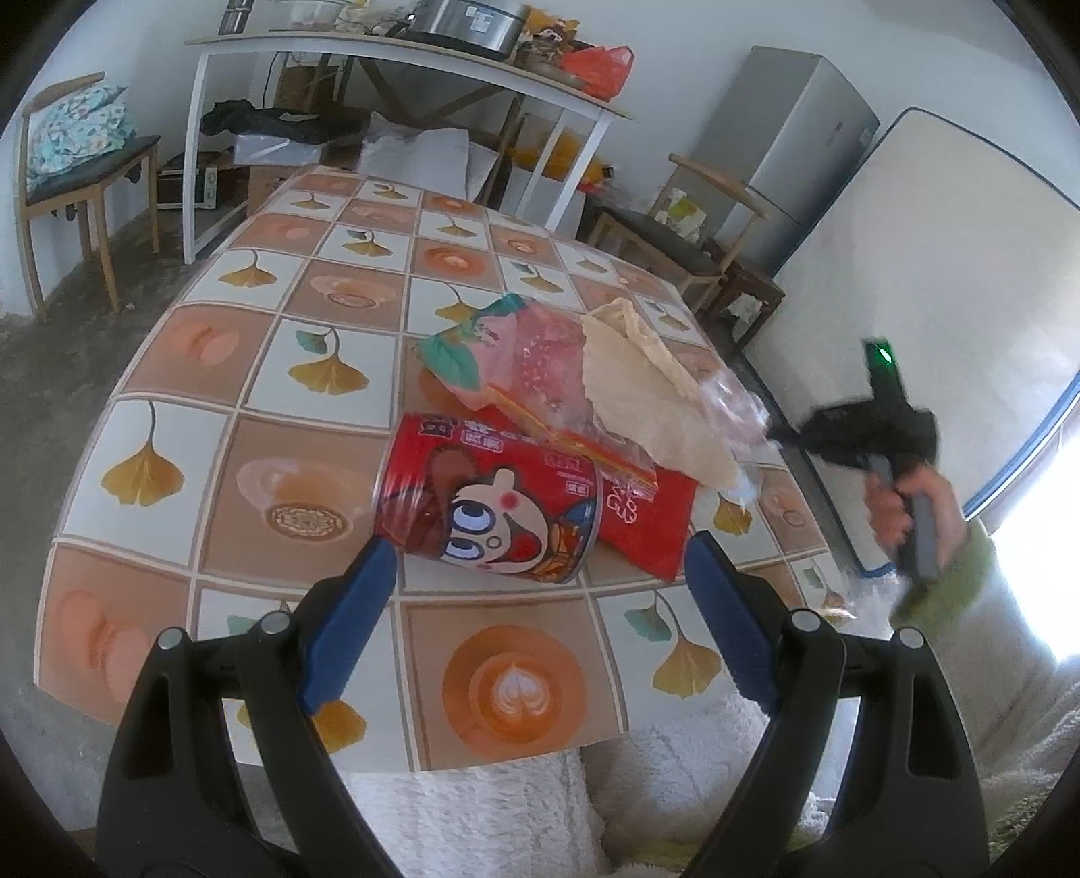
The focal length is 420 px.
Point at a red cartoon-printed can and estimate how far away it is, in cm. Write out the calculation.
Location: (470, 495)
Endpoints: (380, 471), (599, 528)
Span in pixels = sqrt((599 - 380)^2 + (528 - 471)^2) = 226 px
Actual span: about 9.0 cm
Distance from the camera = focal length * actual span / span in pixels = 420 * 9.0 / 226 = 16.7 cm
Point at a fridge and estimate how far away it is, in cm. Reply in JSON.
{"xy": [793, 129], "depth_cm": 130.0}
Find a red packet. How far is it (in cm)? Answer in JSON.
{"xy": [650, 531], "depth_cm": 25.5}
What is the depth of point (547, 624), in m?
0.190
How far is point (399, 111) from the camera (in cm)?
134.0
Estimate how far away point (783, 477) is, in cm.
37.9
